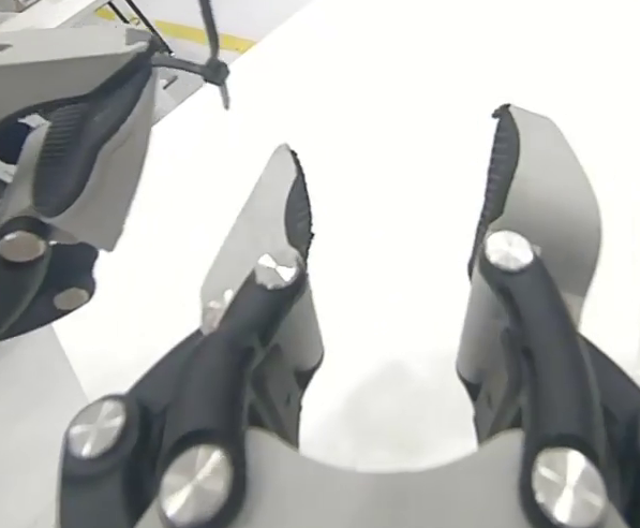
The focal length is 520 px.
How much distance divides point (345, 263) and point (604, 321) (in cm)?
16.8

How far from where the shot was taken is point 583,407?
2.57 inches

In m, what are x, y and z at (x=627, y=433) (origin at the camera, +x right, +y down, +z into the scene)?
(0.044, 0.023, 0.068)

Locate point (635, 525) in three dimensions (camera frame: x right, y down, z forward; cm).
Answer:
(4.0, 3.2, 6.2)

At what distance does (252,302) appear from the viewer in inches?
3.44

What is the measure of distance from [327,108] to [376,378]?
27.2cm

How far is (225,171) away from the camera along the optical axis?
47.7cm

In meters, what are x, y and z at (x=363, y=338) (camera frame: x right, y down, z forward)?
(0.032, 0.042, 0.311)

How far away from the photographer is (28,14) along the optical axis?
1.429 meters

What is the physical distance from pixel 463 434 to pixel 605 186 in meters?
0.172

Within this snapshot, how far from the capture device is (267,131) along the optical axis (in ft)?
1.585

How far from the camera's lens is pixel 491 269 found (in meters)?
0.082

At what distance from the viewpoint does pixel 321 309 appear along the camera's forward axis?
0.338 m

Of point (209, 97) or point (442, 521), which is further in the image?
point (209, 97)

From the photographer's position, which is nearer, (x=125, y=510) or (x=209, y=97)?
(x=125, y=510)

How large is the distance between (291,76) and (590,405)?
0.516 meters

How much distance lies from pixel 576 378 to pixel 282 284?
0.049 m

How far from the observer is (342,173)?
0.400 meters

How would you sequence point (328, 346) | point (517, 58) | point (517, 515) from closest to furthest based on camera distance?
point (517, 515) → point (328, 346) → point (517, 58)

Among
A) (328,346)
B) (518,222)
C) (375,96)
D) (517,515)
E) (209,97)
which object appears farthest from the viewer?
(209,97)

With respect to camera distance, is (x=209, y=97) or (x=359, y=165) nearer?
(x=359, y=165)

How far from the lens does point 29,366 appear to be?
163.1cm

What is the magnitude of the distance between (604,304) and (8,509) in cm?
151.7
